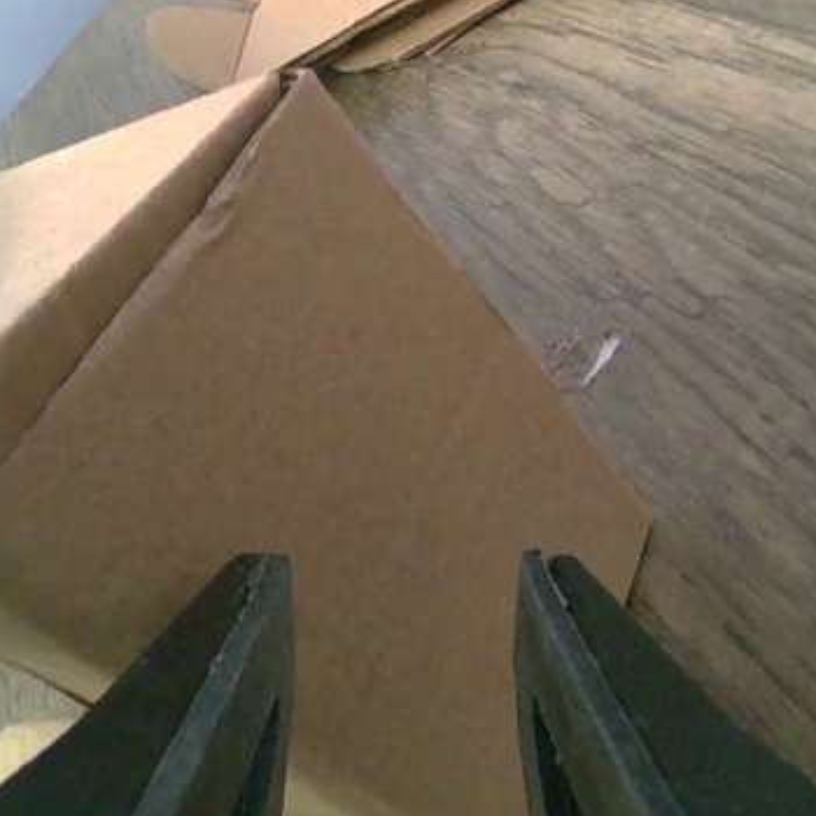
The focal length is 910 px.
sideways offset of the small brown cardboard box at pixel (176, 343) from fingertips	Left: 2.3cm
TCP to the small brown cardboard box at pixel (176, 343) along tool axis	1.0cm
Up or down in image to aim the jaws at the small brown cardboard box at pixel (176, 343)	Up
